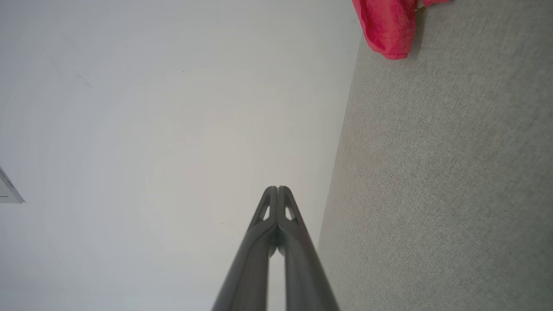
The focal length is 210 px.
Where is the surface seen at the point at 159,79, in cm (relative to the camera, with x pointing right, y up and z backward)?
(-29.9, 19.5, -55.6)

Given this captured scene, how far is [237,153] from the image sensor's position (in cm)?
64.2

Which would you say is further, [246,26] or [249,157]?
[249,157]

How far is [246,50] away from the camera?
54.4 centimetres

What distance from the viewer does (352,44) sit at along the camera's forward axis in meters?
0.547

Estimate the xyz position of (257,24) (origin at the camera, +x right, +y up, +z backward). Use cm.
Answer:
(-4.4, 30.8, -52.2)

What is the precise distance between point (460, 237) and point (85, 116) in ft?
2.454

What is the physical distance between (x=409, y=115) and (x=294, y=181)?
0.522m

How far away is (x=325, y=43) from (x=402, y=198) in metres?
0.473

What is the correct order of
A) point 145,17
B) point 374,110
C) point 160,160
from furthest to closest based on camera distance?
1. point 160,160
2. point 145,17
3. point 374,110

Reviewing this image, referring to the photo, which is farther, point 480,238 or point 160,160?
point 160,160

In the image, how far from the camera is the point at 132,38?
517 millimetres

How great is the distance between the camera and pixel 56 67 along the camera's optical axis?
496mm

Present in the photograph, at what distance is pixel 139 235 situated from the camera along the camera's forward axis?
680 mm

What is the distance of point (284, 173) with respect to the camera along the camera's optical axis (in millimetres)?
678

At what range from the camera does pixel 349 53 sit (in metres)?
0.554

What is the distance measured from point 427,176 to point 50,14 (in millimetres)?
795

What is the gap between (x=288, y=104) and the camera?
1.974ft

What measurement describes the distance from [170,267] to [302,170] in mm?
600

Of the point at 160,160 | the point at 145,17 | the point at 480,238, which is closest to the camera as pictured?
the point at 480,238

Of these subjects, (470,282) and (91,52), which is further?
(91,52)

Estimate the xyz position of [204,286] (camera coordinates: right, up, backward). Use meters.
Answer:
(-0.285, -0.513, -0.793)

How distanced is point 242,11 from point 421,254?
0.572 meters
